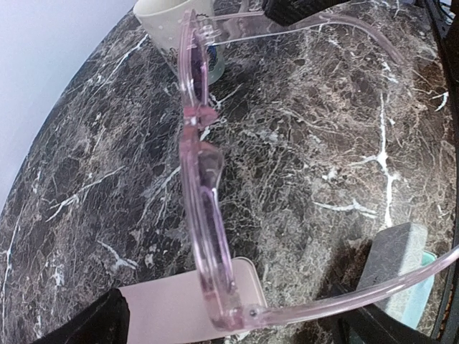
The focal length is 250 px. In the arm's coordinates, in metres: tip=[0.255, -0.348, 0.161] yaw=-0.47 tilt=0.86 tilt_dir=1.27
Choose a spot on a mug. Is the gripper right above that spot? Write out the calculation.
Mug: at (160, 17)
Spot straight below the gripper: (229, 303)
Error right in the picture ≈ -0.070 m
Error up in the picture ≈ 0.252 m
Picture right, in the arm's axes = (cos(yaw), sin(yaw)) = (cos(-0.47), sin(-0.47)) = (0.892, -0.453)
Picture up, in the arm's axes = (-sin(yaw), cos(yaw)) = (0.453, 0.892)
Move = error right × picture right + error up × picture up = -0.070 × (0.892, -0.453) + 0.252 × (0.453, 0.892) = (0.052, 0.256) m
Target = tip + move = (0.255, -0.348) + (0.052, 0.256) = (0.307, -0.092) m
Length of the move = √(0.052² + 0.256²) = 0.261 m
Lined up (within 0.02 m)? 0.261 ≥ 0.02, so no
